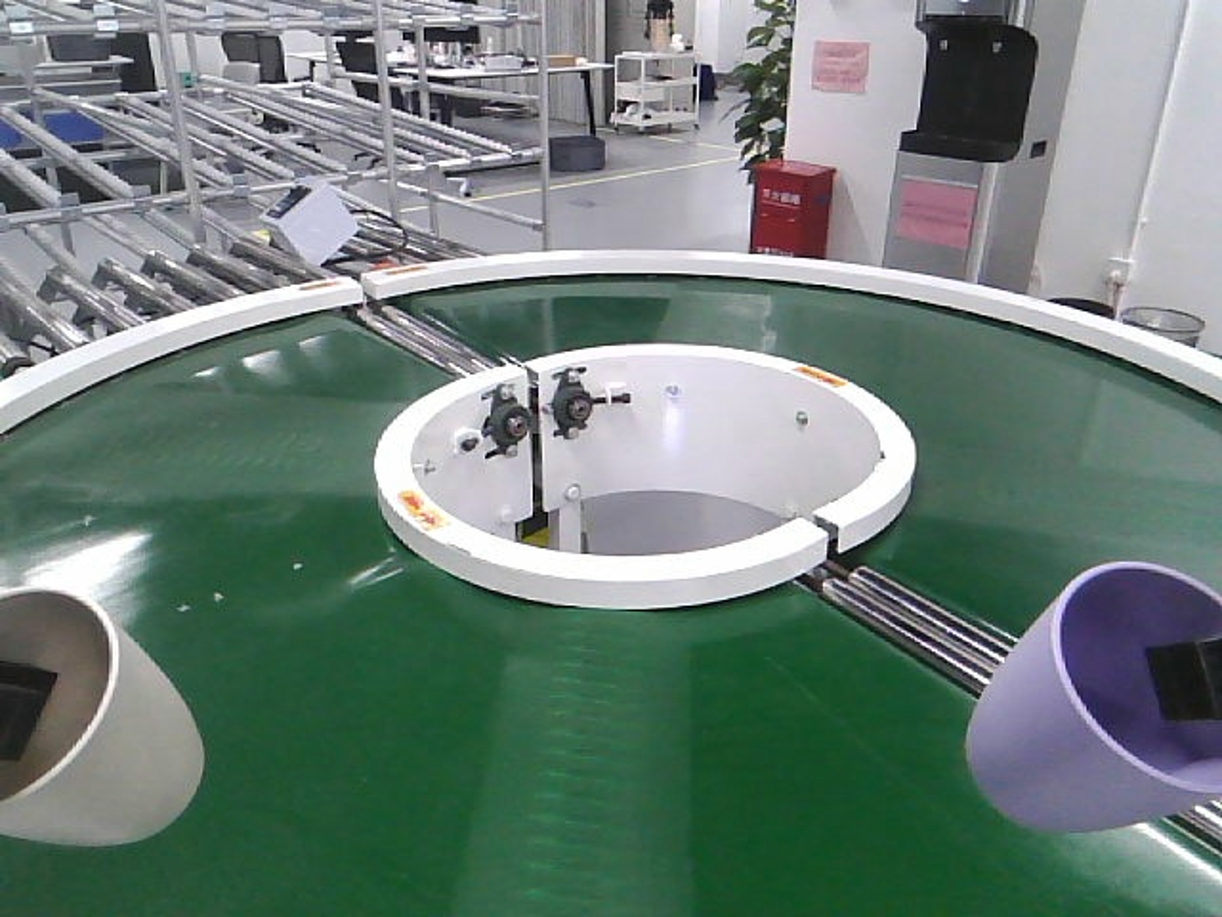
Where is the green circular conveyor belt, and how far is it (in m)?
(390, 728), 0.740 m
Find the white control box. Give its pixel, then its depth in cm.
(319, 218), 208.0 cm
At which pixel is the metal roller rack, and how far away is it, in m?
(178, 127), 2.217 m
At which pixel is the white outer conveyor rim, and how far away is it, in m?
(126, 367), 1.389 m
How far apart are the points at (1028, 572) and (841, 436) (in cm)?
35.0
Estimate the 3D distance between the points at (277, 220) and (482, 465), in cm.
109.0
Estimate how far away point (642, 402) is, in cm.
139.9
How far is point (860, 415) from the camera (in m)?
1.197
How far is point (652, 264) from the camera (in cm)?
185.2
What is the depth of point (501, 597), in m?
0.884
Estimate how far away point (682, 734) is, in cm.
73.3
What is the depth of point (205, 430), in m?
1.221
